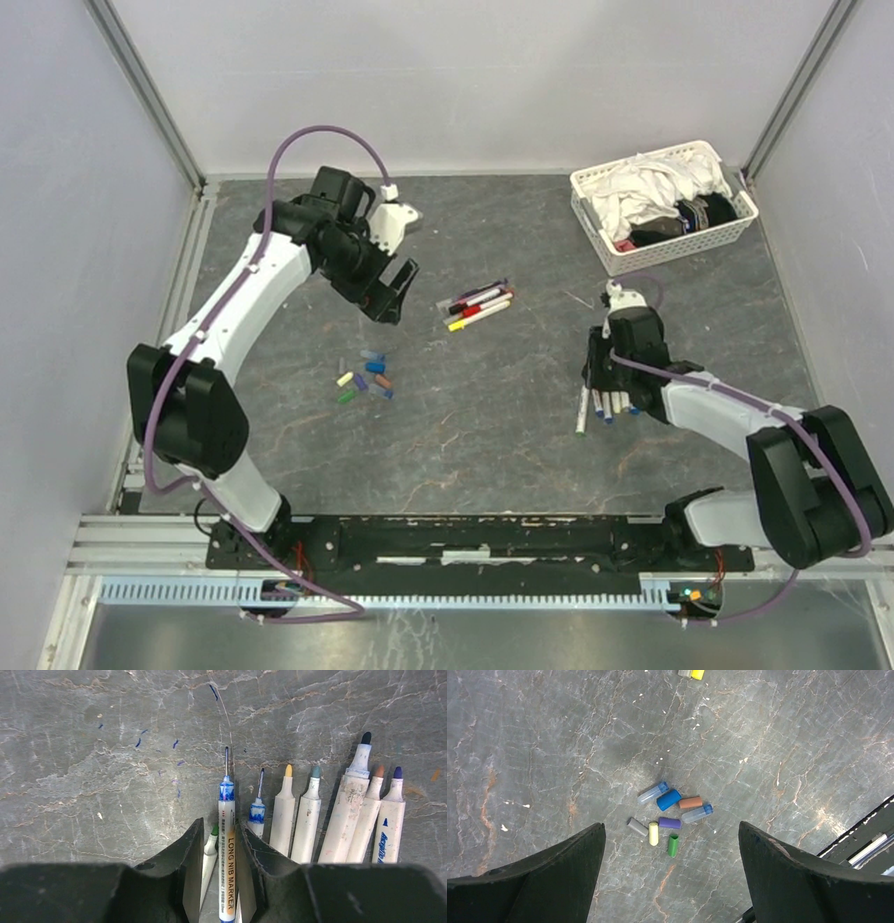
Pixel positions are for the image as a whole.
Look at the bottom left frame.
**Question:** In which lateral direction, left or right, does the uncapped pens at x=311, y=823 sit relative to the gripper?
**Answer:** Confirmed: right.

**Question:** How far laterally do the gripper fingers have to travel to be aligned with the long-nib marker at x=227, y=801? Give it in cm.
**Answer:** 0.5 centimetres right, more or less.

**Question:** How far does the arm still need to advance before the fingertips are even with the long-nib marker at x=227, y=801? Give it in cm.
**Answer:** Something like 0.6 centimetres.

